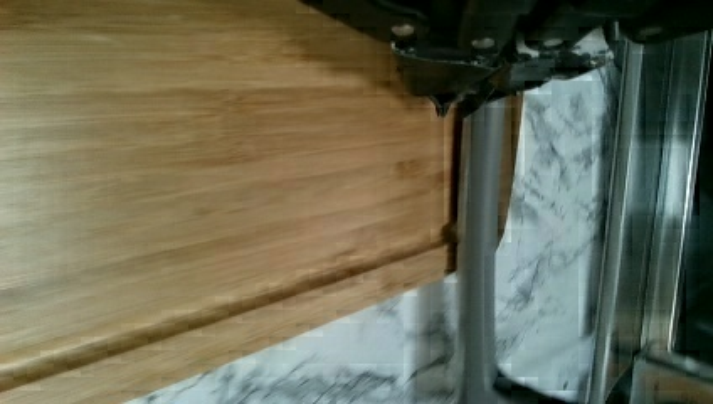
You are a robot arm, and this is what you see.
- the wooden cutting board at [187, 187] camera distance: 148 mm
